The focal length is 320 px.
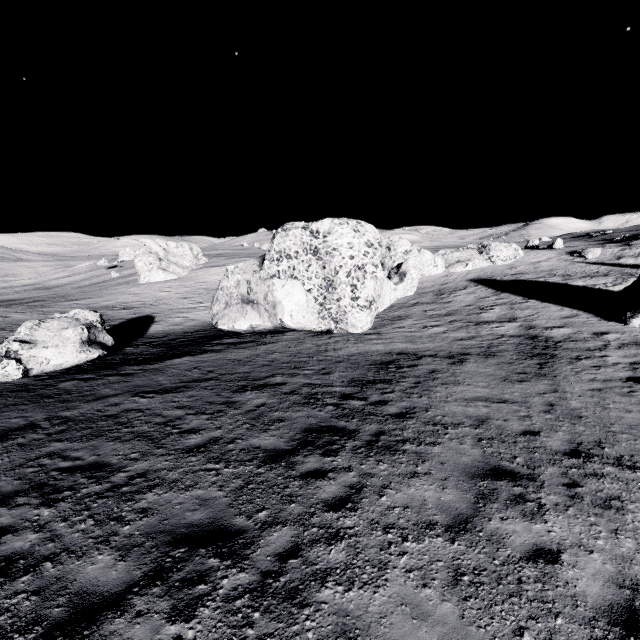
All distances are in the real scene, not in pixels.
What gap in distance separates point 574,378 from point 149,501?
1424 centimetres

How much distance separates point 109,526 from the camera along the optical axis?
5707mm

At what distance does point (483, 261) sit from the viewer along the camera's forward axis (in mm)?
37125

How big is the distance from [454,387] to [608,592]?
7.31m

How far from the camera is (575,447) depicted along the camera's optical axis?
7.80m

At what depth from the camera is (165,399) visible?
11.5 meters

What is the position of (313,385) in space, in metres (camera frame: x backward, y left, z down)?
(-12.30, 0.25, 2.52)

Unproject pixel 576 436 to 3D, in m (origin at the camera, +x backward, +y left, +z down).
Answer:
(-8.27, -6.63, 3.01)

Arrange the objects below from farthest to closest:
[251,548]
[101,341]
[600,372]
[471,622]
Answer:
[101,341] → [600,372] → [251,548] → [471,622]

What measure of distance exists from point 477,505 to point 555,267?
35.0 m

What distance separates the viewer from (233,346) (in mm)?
19844

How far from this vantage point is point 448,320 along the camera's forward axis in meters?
21.7

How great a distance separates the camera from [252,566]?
4.87m

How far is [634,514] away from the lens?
5738mm

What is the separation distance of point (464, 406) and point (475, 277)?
26682 millimetres

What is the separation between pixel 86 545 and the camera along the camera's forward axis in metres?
5.31

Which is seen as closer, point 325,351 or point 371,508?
point 371,508

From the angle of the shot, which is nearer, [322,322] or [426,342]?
[426,342]

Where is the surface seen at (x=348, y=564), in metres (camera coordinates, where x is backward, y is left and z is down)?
(-4.87, -0.43, 3.72)

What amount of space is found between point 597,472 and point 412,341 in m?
11.2

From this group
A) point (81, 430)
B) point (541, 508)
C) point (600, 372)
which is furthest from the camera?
point (600, 372)

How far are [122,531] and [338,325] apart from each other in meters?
16.3

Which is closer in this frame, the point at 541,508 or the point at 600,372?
the point at 541,508
